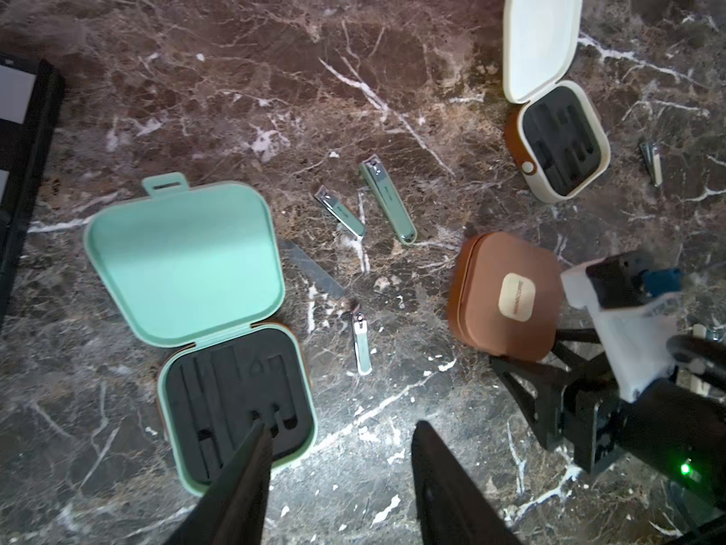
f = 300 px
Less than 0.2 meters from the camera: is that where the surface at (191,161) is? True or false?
False

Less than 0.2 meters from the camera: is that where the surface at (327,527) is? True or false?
False

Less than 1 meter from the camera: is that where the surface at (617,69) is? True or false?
True

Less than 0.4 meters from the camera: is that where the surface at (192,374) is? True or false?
True

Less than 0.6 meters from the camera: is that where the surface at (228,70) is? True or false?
True

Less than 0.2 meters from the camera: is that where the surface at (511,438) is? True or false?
False

